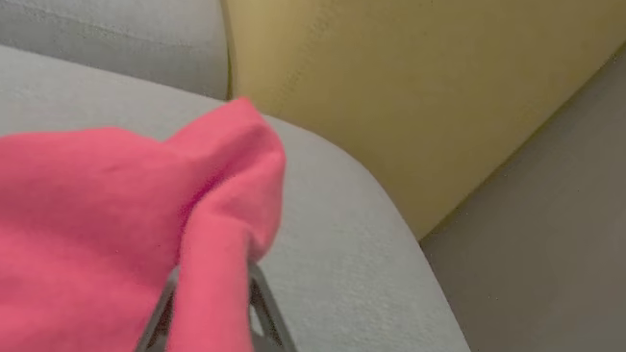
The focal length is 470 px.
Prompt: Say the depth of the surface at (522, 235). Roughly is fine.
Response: Maybe 57cm.

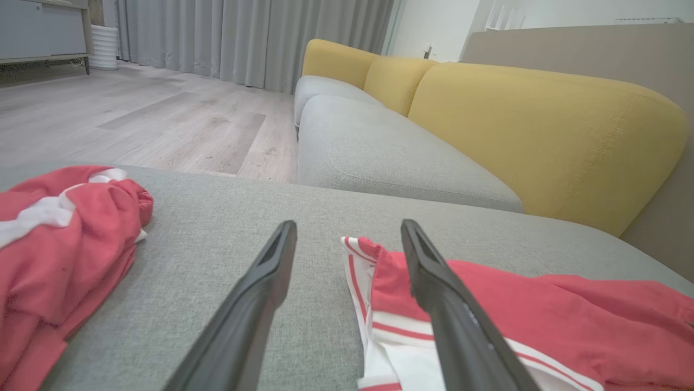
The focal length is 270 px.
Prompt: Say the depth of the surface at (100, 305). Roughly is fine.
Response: Maybe 15cm.

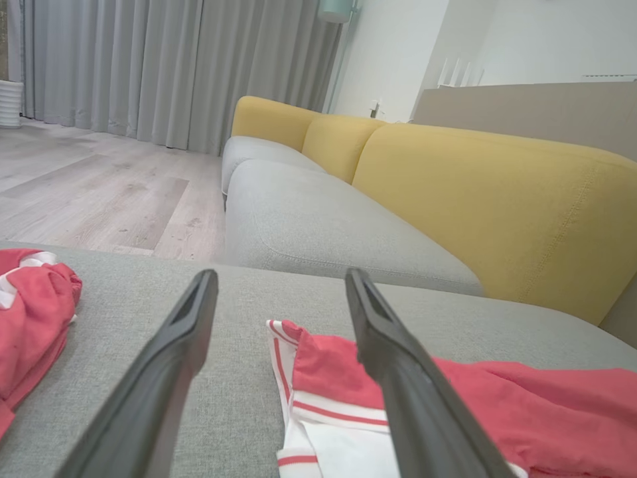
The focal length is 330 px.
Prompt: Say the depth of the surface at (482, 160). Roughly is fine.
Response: Maybe 95cm.

